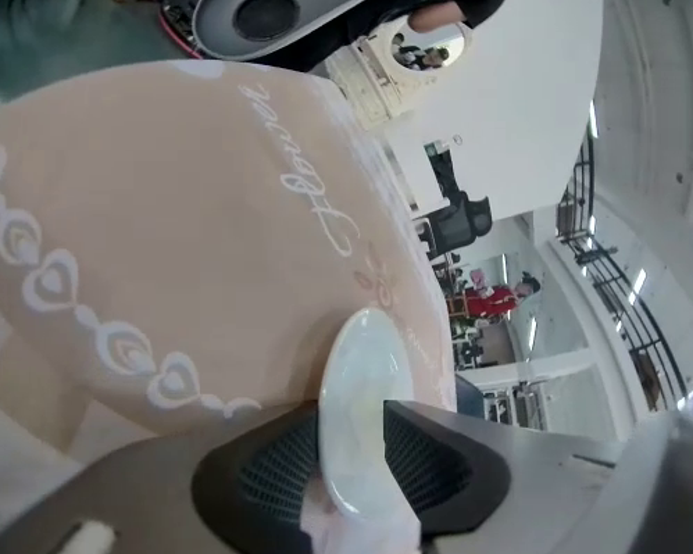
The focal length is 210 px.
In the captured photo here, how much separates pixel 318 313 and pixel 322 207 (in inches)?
3.29

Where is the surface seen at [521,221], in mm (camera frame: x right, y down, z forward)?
(3445, -1195, 3416)

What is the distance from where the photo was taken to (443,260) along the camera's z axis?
1707mm

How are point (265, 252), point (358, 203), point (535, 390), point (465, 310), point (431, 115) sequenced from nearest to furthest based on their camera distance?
1. point (265, 252)
2. point (358, 203)
3. point (431, 115)
4. point (465, 310)
5. point (535, 390)

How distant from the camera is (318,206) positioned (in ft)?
0.505

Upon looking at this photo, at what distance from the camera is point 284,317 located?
97 mm

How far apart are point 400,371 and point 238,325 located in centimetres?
13.0

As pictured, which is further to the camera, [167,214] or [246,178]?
[246,178]

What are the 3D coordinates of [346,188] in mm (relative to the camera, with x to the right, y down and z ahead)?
(0, -91, 209)

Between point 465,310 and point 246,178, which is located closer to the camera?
point 246,178

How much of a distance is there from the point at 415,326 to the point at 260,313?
24.0cm

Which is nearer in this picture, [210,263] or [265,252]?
[210,263]

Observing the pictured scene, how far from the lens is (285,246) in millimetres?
113

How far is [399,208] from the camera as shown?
1.309 feet

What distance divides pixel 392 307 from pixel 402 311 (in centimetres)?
3.0

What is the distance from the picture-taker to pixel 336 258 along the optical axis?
6.03 inches

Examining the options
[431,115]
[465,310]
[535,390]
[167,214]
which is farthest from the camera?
[535,390]

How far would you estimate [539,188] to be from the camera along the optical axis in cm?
147.1

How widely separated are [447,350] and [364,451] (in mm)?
438

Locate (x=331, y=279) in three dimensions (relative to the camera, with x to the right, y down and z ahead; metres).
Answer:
(-0.010, 0.002, 0.140)

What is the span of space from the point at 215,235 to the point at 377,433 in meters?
0.151

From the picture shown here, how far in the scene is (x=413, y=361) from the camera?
0.759ft

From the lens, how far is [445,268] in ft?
5.643
